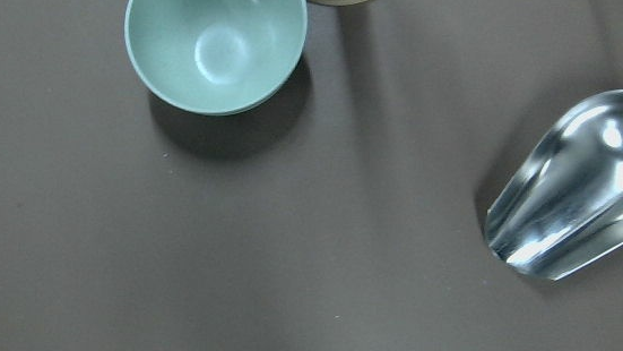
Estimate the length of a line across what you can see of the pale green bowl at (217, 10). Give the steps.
True size ≈ 13.4 cm
Edges: (124, 28), (305, 28)
Size in pixels = 305 - 124 = 181 px
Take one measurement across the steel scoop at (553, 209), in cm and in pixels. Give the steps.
True size ≈ 11.1 cm
Edges: (553, 126), (553, 279)
Size in pixels = 279 - 126 = 153 px
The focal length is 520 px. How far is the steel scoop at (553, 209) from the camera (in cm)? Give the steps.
Distance = focal length · true size / size in pixels = 520 · 11.1 / 153 = 37.7 cm
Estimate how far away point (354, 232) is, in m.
0.411
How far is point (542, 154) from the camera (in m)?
0.377
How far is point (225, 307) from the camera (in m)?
0.416
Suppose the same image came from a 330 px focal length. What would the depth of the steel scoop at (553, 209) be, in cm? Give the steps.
Distance = focal length · true size / size in pixels = 330 · 11.1 / 153 = 23.9 cm
